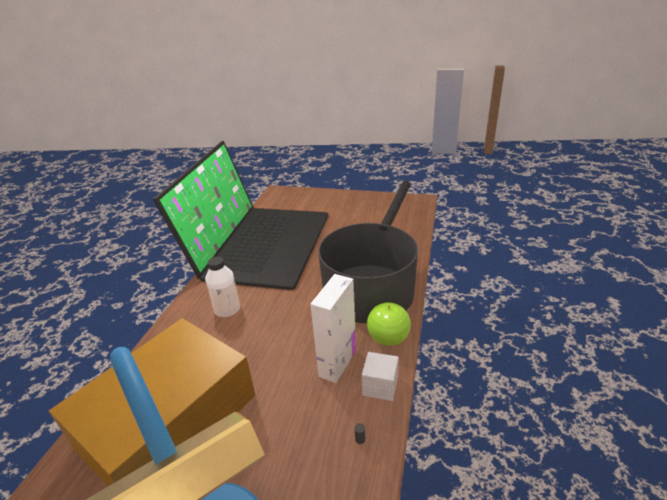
The cap located at <359, 433> closer than pixel <437, 459>?
=> Yep
Depth estimate for the box located at <178, 388>, please.
=> 0.651 m
Need to know if the laptop located at <236, 227> is further from the camera than pixel <315, 318>.
=> Yep
I want to know how far pixel <114, 411> is from the camera.
=> 0.624 m
Say whether pixel <543, 360> sits closer to the lens than pixel <42, 279> does.
=> Yep
Need depth of pixel <311, 229> from the camera.
=> 1.169 m
How far away from the viewer does pixel <405, 259> sit?
=> 0.964 m
